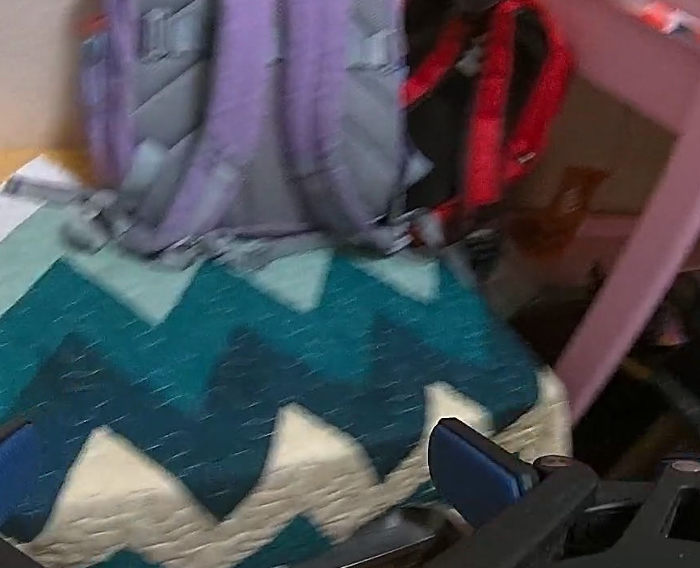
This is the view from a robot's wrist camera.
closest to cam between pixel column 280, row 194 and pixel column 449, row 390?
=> pixel column 449, row 390
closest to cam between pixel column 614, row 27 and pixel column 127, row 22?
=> pixel column 127, row 22
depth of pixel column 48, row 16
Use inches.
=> 21.8
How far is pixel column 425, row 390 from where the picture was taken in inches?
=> 19.8
